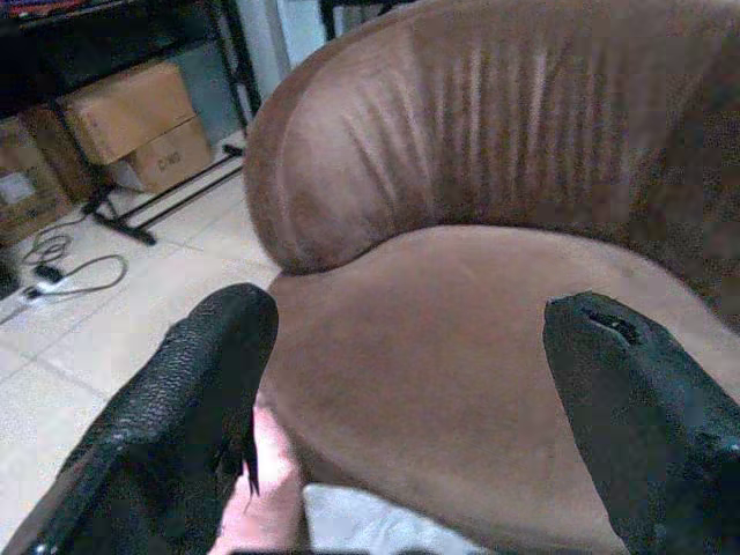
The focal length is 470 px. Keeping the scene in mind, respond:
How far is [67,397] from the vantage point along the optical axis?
1153 mm

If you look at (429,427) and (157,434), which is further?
(429,427)

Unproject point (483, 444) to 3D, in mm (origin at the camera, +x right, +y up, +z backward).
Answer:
(118, -179, -503)

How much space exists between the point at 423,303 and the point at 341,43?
0.455 m

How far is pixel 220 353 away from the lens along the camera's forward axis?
0.235 feet

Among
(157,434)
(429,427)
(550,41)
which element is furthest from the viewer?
(550,41)

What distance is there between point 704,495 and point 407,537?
0.470 meters

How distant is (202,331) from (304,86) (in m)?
0.736

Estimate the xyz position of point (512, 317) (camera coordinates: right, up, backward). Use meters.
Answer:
(0.186, -0.053, -0.628)

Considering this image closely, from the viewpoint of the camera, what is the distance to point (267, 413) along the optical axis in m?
0.635

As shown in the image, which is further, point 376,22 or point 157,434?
point 376,22

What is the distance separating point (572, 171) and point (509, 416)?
1.390 ft

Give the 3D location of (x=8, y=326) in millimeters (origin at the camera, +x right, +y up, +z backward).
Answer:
(-1094, -145, -1402)

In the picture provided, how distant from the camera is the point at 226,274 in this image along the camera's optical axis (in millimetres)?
1449

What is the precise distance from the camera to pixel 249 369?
0.276ft

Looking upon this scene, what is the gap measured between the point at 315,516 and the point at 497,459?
20.2 cm

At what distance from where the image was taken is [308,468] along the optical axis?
23.16 inches

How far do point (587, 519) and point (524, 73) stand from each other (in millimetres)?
616

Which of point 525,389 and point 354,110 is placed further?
point 354,110

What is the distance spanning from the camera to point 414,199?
0.830 meters

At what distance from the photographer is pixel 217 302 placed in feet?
0.283

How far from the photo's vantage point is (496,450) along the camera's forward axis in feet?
1.630

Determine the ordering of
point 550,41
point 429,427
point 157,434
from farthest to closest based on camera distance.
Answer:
1. point 550,41
2. point 429,427
3. point 157,434
